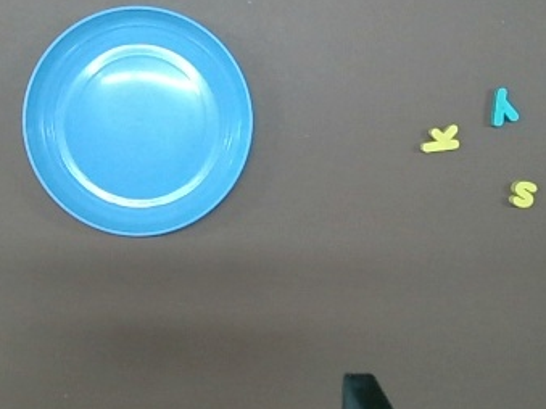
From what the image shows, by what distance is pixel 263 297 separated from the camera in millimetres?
583

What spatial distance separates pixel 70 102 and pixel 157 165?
0.095m

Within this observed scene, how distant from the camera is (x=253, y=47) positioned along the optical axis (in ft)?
1.810

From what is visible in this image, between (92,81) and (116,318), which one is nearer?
(92,81)

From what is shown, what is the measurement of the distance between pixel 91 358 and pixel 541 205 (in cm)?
43.8

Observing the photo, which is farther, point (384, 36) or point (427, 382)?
point (427, 382)

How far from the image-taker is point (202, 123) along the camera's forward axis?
1.798ft

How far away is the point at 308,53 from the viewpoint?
559mm

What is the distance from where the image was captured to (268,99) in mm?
560

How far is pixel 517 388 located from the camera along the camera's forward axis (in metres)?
0.626

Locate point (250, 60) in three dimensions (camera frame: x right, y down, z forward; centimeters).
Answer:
(-2.1, -13.0, 55.3)

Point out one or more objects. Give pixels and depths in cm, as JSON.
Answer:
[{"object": "blue plate", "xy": [137, 118], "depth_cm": 54.1}]

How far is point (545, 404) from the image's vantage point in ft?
2.073

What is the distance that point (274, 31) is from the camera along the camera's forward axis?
1.812 feet

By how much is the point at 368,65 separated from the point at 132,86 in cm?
21.2

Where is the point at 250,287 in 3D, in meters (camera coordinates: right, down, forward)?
(-0.022, 0.075, 0.580)

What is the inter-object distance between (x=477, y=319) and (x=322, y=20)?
1.020 ft

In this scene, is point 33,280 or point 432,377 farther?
point 432,377
